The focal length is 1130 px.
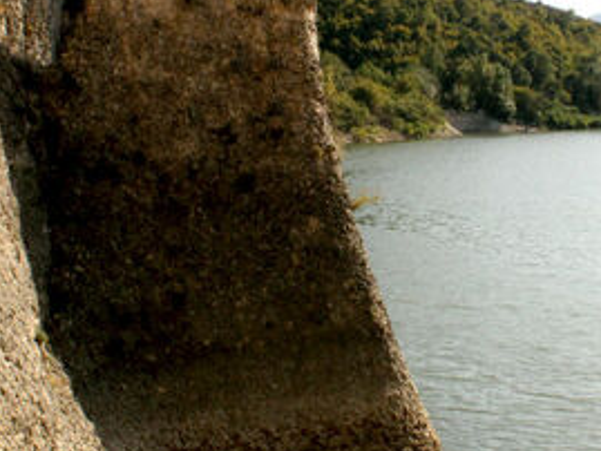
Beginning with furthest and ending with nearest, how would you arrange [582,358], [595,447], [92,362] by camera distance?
[582,358] > [595,447] > [92,362]

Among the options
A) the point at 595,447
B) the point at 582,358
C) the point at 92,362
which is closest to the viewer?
the point at 92,362

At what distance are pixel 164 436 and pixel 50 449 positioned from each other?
237 cm

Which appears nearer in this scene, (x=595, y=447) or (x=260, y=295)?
(x=260, y=295)

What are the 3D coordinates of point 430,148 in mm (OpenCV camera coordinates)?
(8953, -5323, 77252)

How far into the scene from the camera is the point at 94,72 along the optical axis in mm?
11065

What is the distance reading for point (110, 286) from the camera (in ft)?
35.2

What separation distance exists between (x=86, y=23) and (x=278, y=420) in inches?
170

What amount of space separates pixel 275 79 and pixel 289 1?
0.84 metres

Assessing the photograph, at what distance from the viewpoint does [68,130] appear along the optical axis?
10975 mm

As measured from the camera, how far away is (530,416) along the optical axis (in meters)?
15.5

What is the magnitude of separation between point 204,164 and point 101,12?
5.85 feet

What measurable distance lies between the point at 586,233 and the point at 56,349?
87.3ft

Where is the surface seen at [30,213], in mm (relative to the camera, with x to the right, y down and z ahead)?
(-2477, -116, 10523)

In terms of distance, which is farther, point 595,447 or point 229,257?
point 595,447

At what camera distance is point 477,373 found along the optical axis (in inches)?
695

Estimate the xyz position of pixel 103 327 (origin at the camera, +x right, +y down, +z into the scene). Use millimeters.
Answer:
(-1809, 936, 10564)

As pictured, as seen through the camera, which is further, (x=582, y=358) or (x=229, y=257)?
(x=582, y=358)

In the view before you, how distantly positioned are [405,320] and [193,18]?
1136cm

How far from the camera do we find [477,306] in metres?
22.9

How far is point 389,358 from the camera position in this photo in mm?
11853

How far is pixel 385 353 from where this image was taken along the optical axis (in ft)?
38.8

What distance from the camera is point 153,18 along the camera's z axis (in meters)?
11.2
